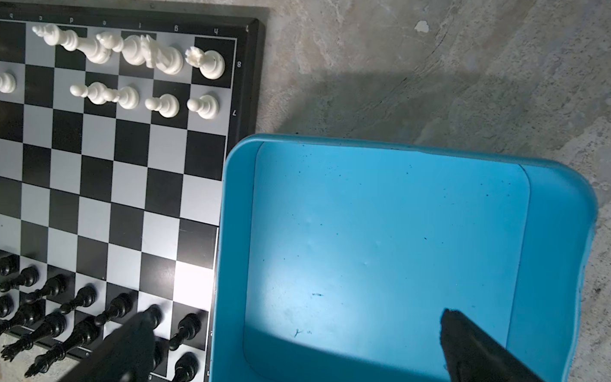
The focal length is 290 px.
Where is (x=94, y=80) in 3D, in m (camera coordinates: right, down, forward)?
(-0.168, -0.083, 0.218)

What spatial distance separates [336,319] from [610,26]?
0.802ft

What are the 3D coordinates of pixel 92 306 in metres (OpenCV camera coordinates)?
(-0.183, 0.091, 0.252)

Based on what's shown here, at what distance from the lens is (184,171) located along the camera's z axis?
0.216 metres

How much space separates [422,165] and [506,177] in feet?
0.165

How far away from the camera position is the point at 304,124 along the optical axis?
0.210 m

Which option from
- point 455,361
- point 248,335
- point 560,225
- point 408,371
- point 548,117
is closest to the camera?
point 455,361

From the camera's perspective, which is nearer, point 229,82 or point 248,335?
point 229,82

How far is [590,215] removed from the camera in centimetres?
13.6

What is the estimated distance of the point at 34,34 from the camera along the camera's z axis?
221 mm

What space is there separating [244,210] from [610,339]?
245 millimetres

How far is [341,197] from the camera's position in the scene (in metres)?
0.211

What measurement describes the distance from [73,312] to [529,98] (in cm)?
38.4

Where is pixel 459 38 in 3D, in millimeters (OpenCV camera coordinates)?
(99, -93, 182)

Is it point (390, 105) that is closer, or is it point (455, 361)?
point (455, 361)

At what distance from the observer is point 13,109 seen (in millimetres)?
237

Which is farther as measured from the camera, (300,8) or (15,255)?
(15,255)

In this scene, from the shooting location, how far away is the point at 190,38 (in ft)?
0.648

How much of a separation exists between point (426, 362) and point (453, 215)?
0.100 meters

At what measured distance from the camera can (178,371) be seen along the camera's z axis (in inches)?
9.11

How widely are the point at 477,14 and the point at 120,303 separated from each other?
32.6 cm

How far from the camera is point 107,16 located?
0.679 ft

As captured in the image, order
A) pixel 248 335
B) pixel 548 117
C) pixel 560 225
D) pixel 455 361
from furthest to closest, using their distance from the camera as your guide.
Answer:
pixel 248 335, pixel 548 117, pixel 560 225, pixel 455 361
